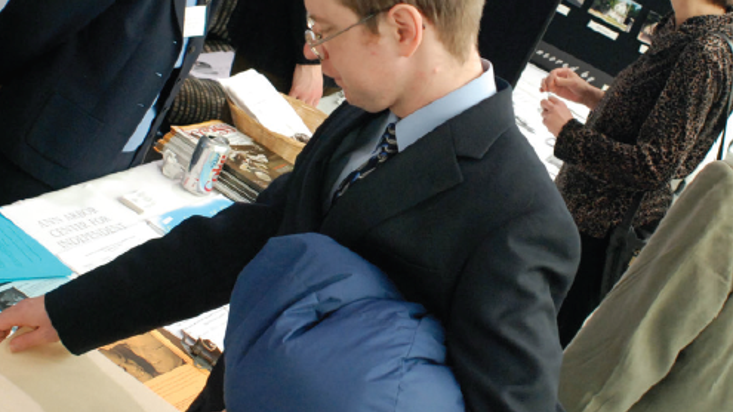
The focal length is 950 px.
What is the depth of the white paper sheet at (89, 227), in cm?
188.6
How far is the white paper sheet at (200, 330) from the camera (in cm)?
172.8
